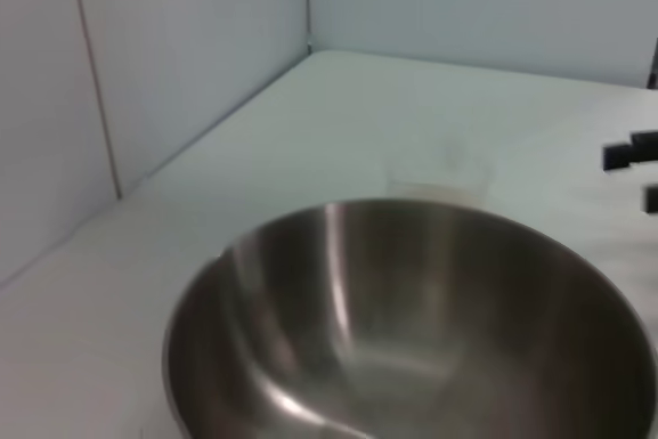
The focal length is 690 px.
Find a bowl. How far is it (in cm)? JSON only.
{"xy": [382, 318], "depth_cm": 43.2}
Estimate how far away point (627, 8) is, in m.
0.715
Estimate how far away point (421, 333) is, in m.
0.426
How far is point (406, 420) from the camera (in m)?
0.383
